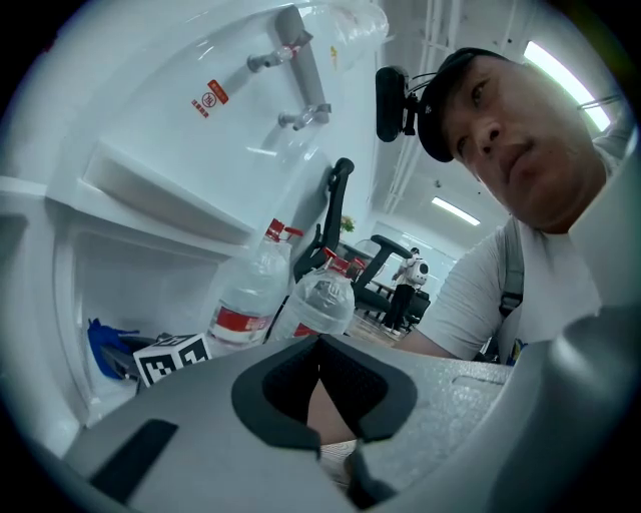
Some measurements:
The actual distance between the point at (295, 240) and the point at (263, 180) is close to 75.7 centimetres.
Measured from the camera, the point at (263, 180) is 24.3 centimetres away.
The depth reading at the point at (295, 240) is 99.7 centimetres.
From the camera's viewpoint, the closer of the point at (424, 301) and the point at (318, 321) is the point at (318, 321).
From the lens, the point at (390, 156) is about 230.8 centimetres away.
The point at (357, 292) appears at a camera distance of 71.0 centimetres.
